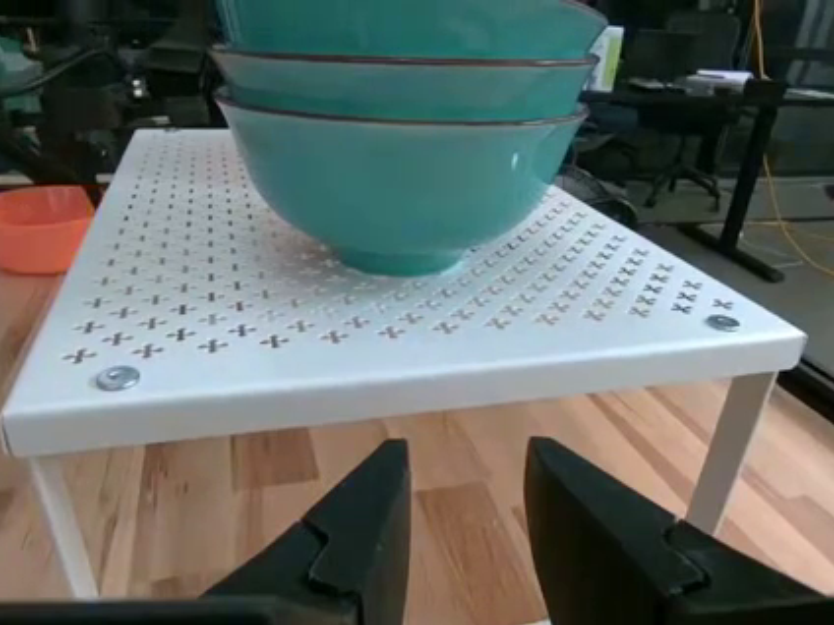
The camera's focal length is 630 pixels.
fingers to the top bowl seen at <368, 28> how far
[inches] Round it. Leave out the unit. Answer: 4
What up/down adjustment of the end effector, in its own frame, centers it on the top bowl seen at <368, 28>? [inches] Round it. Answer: up: 3
